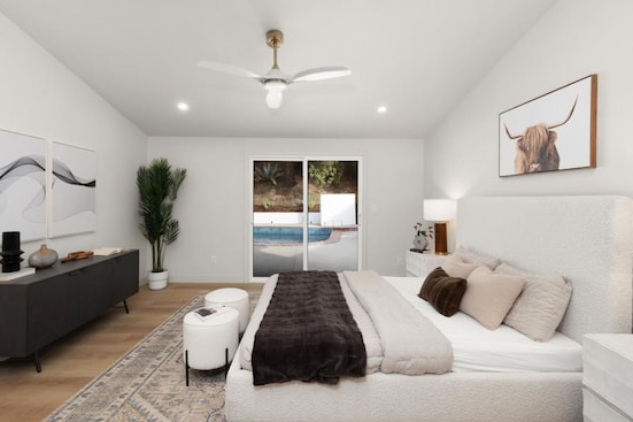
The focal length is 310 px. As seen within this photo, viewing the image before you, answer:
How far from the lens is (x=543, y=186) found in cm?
259

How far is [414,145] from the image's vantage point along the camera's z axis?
16.7 feet

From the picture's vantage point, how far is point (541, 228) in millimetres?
2335

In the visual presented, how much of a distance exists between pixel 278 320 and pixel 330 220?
10.3 ft

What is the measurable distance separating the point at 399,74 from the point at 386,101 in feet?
1.84

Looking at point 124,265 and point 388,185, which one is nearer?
point 124,265

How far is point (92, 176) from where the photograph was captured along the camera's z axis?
11.9 ft

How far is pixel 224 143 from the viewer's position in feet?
16.2

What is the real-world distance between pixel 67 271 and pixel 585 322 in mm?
3830

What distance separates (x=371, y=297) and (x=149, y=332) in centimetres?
227

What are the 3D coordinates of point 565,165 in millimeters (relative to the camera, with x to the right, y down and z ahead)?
(1862, -345, 2356)

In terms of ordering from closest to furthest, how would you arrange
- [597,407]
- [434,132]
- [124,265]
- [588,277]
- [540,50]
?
[597,407] → [588,277] → [540,50] → [124,265] → [434,132]

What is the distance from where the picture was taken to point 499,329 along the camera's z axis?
2101 mm

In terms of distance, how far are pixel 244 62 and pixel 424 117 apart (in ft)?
8.50

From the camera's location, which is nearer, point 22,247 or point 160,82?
point 22,247

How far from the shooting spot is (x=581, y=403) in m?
1.84

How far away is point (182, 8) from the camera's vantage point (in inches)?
98.7

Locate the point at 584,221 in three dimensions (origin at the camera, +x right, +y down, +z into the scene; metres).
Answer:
(1.69, 0.06, 2.00)

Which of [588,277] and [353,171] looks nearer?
[588,277]

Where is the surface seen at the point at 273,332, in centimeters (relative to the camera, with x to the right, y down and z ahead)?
(-26, 74, 187)

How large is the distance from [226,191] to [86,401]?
337cm

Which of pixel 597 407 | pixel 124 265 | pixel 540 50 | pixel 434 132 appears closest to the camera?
pixel 597 407

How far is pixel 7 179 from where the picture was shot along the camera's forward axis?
2522mm
